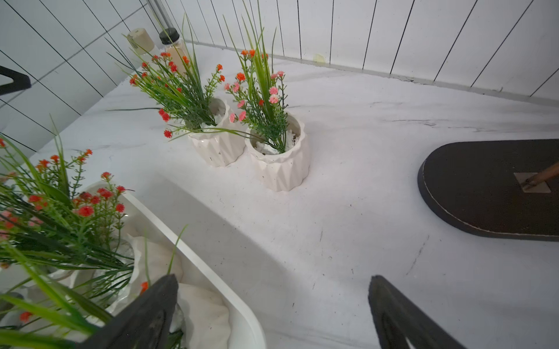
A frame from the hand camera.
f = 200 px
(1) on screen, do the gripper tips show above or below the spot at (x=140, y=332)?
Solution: above
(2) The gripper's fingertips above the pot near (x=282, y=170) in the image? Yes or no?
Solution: no
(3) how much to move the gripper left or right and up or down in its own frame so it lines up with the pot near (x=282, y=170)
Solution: right: 1.2 cm; down: 2.7 cm
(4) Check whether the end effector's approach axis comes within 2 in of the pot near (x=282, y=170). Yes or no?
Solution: yes
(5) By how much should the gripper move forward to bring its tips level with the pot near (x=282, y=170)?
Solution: approximately 17.8 cm
